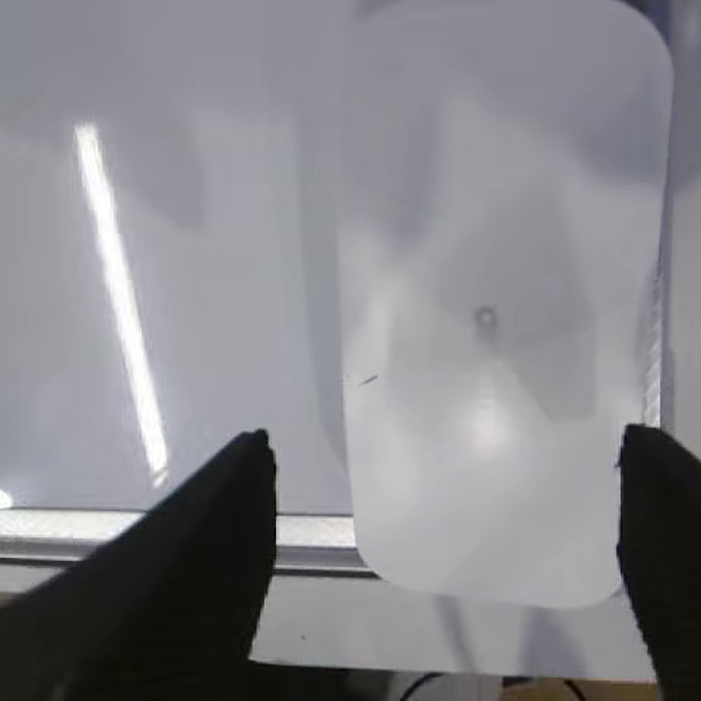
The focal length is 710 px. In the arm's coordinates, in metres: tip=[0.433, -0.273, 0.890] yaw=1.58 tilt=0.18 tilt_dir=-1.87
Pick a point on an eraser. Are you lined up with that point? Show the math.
Eraser: at (498, 292)
Going straight down, the gripper lands at: (462, 403)
Gap right in the picture ~ 0.006 m
Gap up in the picture ~ 0.024 m
Picture right, in the arm's axes = (cos(yaw), sin(yaw)) = (cos(1.58), sin(1.58)) = (-0.009, 1.000)
Picture up, in the arm's axes = (-sin(yaw), cos(yaw)) = (-1.000, -0.009)
Move = gap right * picture right + gap up * picture up = 0.006 * (-0.009, 1.000) + 0.024 * (-1.000, -0.009) = (-0.024, 0.006) m
Target = tip + move = (0.433, -0.273) + (-0.024, 0.006) = (0.409, -0.267) m
Length of the move = sqrt((-0.024)**2 + 0.006**2) = 0.025 m
Lined up (within 0.02 m)? 0.025 >= 0.02, so no
